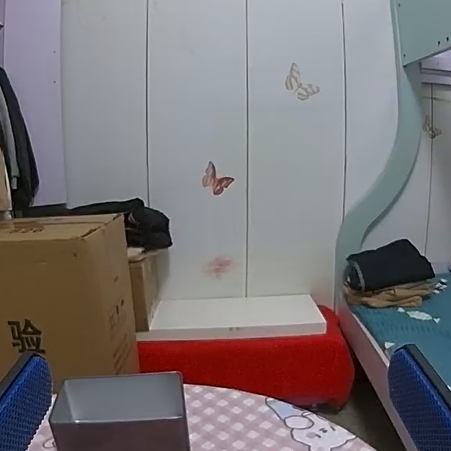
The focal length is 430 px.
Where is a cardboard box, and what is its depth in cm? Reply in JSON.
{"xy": [144, 273], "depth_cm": 148.3}
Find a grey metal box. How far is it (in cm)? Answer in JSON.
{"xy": [128, 422], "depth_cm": 39.1}
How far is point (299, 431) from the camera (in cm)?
46.2
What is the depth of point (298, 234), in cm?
174.7
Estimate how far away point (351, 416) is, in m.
1.511
